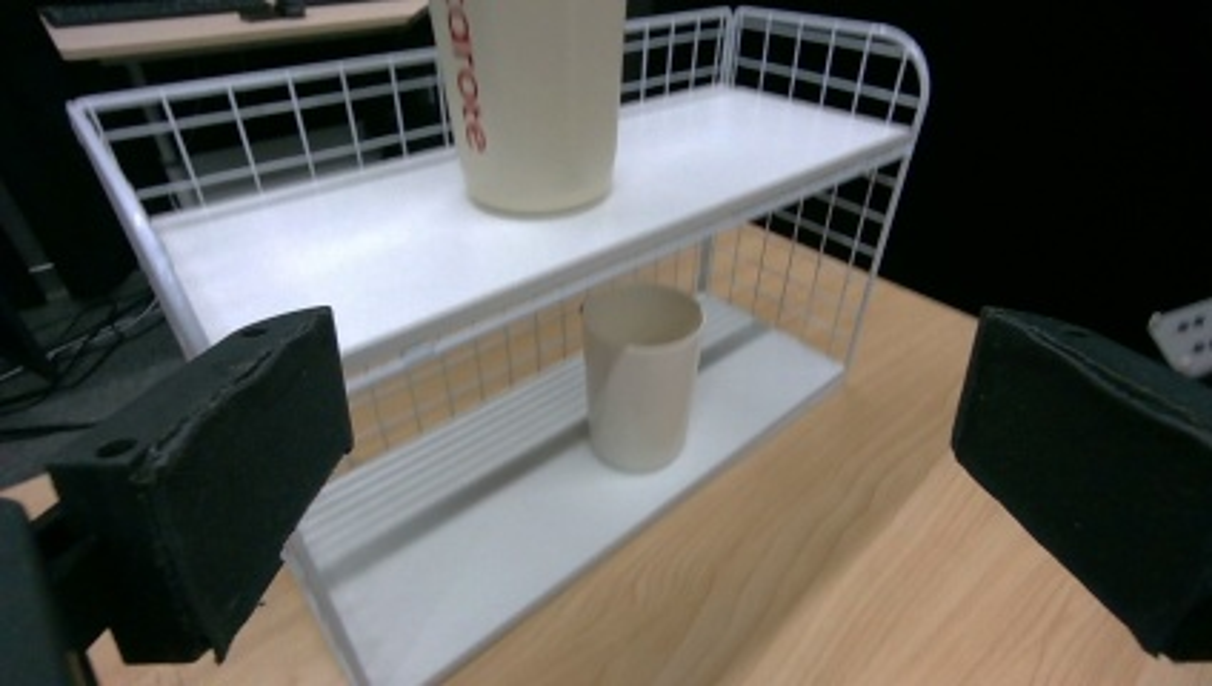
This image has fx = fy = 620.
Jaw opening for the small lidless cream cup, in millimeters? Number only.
63
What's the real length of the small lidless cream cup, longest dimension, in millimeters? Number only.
118
